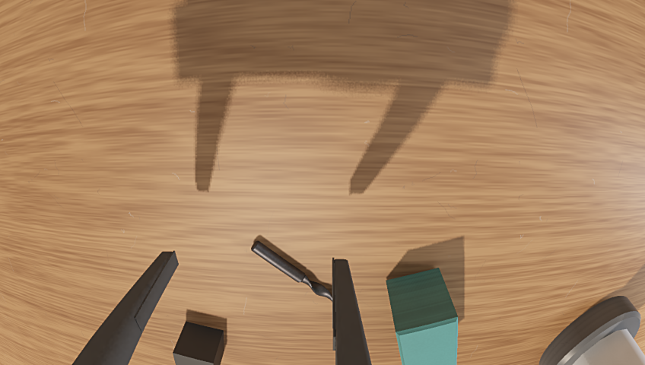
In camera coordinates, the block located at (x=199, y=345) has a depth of 14.8 cm.
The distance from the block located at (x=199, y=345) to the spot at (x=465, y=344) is 15.1 cm.
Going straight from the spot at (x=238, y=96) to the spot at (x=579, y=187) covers 15.2 cm.
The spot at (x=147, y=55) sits 10.1 cm from the camera.
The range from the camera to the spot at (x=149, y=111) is 11.0 cm.
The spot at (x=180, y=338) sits 14.8 cm from the camera.
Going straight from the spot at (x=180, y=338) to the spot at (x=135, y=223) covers 6.7 cm.
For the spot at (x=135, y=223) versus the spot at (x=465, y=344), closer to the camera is the spot at (x=135, y=223).
